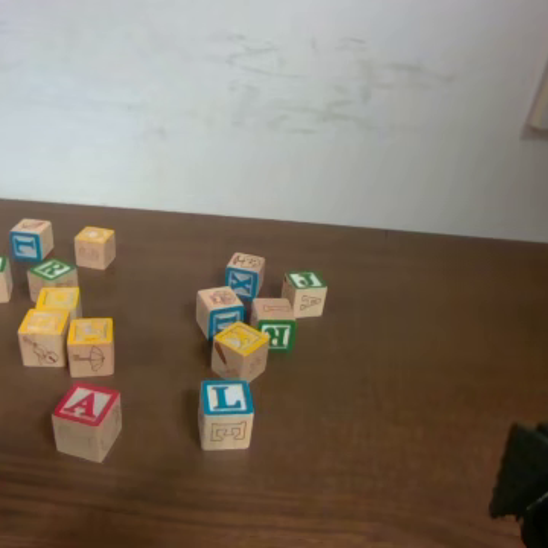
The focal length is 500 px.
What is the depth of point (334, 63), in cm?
54.6
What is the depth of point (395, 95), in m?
0.562
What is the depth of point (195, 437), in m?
0.313
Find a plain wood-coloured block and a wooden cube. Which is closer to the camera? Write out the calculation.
Plain wood-coloured block: at (95, 242), depth ≈ 47.9 cm
Wooden cube: at (89, 410), depth ≈ 28.5 cm
Compare the depths: 28.5 < 47.9
Closer: wooden cube
